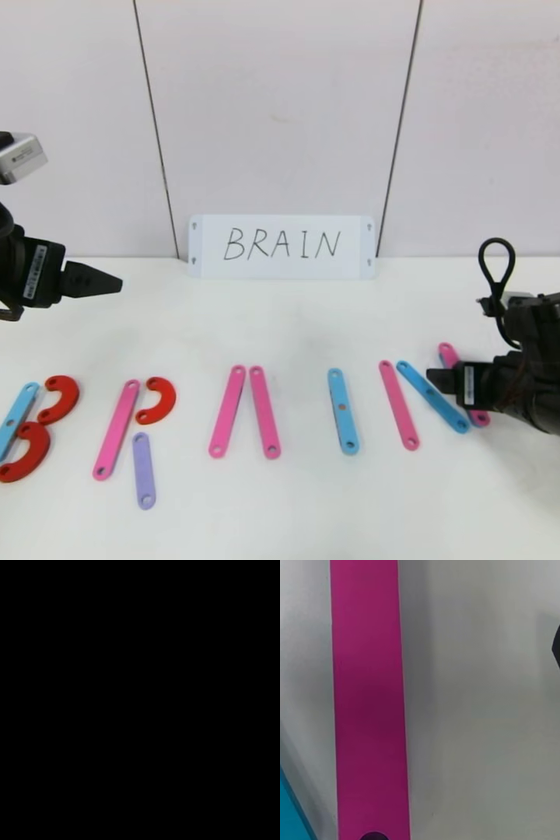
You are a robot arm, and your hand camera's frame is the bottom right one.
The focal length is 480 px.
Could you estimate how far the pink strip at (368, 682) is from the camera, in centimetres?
13.5 centimetres

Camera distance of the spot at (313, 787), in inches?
5.6 inches

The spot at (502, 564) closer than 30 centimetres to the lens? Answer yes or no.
yes

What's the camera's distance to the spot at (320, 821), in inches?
5.6 inches

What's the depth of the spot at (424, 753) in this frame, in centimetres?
14.7 centimetres

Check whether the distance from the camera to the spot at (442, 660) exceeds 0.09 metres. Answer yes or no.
yes

